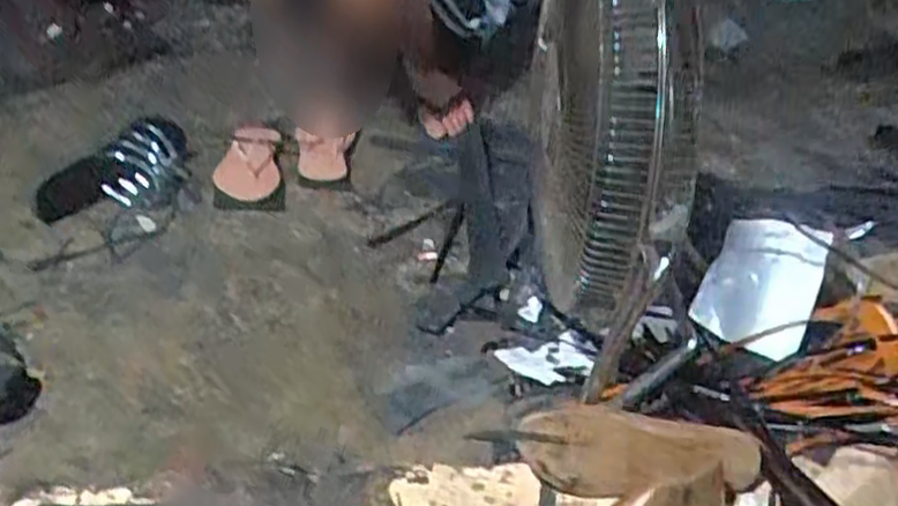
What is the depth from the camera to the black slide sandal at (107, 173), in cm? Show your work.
Opposite edges: (42, 221), (182, 129)
True span parallel to the image plane ≈ 23.8 cm
Span in pixels = √((182 − 42)² + (221 − 129)²) = 168 px
Focal length ≈ 820 px
Depth = focal length × true span / span in pixels = 820 × 23.8 / 168 = 116.2 cm
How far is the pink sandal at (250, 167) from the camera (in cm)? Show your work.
Opposite edges: (247, 124), (247, 202)
True span parallel to the image plane ≈ 12.2 cm
Span in pixels = 202 − 124 = 78 px
Depth = focal length × true span / span in pixels = 820 × 12.2 / 78 = 128.3 cm
